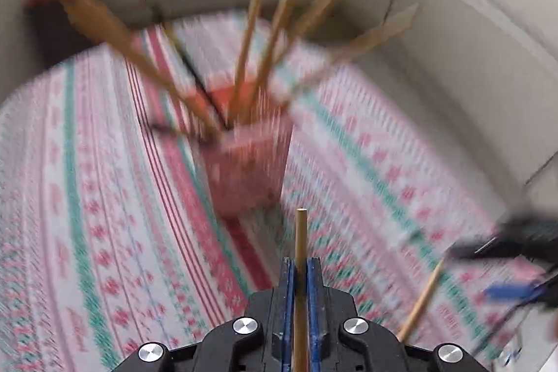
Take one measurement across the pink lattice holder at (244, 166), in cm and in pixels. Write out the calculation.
True span ≈ 8.2 cm
Edge pixels: (210, 195), (293, 126)
Span in pixels = √((293 − 210)² + (195 − 126)²) = 108 px
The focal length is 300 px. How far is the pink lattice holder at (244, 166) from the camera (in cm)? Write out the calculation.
Distance = focal length × true span ÷ span in pixels = 300 × 8.2 ÷ 108 = 22.8 cm
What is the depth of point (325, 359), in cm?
6.6
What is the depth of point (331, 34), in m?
1.031
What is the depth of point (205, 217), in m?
0.266
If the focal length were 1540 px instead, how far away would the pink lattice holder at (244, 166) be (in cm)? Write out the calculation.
Distance = focal length × true span ÷ span in pixels = 1540 × 8.2 ÷ 108 = 116.9 cm
